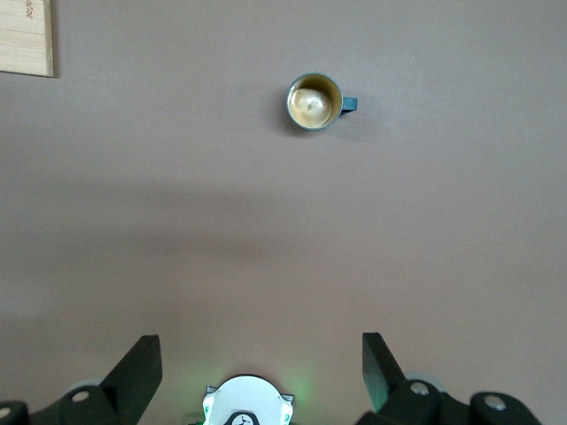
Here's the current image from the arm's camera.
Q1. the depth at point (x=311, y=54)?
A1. Roughly 22.6 in.

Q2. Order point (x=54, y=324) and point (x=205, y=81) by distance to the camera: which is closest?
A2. That's point (x=205, y=81).

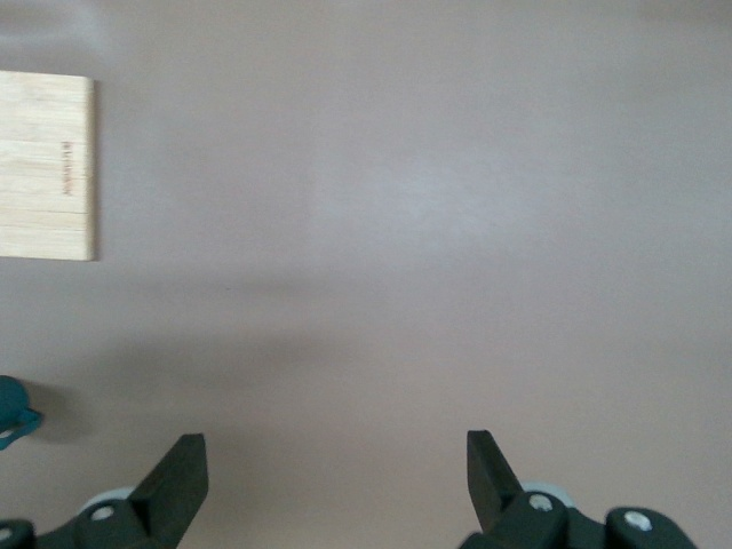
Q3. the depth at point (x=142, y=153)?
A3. Roughly 23.3 in.

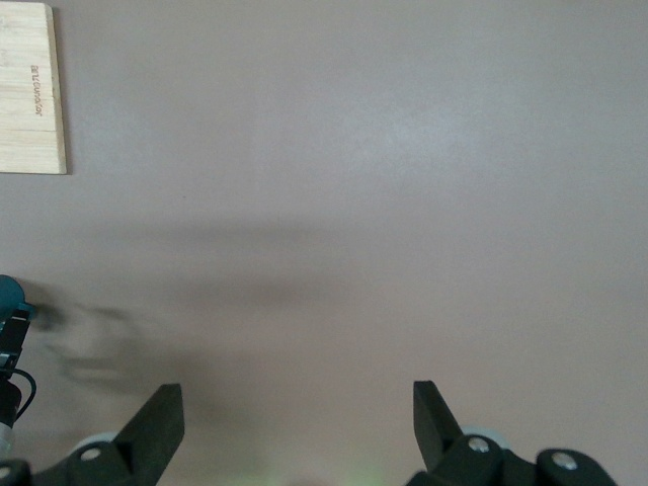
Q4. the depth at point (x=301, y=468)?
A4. Roughly 27.2 in.

